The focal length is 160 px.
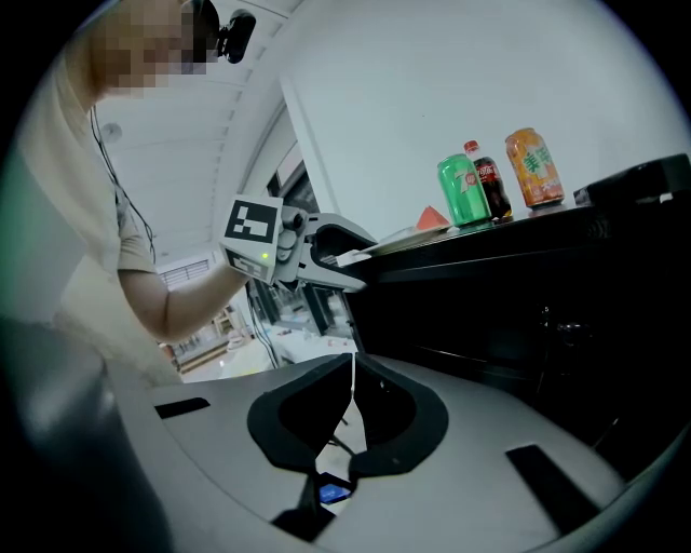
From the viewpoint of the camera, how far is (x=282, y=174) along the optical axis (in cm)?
134.3

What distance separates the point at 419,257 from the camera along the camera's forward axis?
0.14 metres

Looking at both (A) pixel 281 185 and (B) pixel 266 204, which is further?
(A) pixel 281 185

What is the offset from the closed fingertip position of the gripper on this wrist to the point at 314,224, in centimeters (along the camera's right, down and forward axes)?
(-4.8, -12.9, 11.4)

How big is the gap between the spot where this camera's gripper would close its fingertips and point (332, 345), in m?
1.33

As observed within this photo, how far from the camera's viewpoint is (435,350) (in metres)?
0.23

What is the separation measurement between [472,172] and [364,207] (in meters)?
0.47

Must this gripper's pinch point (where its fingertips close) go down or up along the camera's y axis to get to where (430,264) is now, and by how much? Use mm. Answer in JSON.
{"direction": "up", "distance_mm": 65}

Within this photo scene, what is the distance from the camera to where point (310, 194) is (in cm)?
125.7

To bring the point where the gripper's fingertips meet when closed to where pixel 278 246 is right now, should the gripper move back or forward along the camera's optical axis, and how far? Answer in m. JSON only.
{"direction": "forward", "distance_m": 0.075}

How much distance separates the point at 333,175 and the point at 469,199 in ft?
2.10

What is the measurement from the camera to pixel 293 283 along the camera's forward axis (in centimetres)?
21.7

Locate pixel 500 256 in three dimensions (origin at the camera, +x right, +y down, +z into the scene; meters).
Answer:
(0.101, -0.015, 0.088)

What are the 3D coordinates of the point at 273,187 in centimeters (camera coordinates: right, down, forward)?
(-84.2, -95.4, 148.4)

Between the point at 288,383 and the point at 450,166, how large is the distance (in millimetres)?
316

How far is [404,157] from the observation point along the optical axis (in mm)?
460

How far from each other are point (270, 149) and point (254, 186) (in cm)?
58.5

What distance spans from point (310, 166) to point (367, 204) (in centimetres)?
40.0

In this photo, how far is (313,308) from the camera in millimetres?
1610

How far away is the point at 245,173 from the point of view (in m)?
1.69

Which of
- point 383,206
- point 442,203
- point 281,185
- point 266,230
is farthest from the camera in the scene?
point 281,185

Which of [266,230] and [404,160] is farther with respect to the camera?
[404,160]

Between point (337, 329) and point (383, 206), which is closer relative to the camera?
point (383, 206)

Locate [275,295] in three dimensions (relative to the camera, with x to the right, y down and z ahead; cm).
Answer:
(-128.0, 29.2, 251.6)

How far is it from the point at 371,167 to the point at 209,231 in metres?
4.39

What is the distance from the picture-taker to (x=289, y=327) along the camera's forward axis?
2.12 meters

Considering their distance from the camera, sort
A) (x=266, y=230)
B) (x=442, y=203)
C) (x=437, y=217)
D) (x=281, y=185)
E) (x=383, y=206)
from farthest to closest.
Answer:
1. (x=281, y=185)
2. (x=383, y=206)
3. (x=442, y=203)
4. (x=437, y=217)
5. (x=266, y=230)
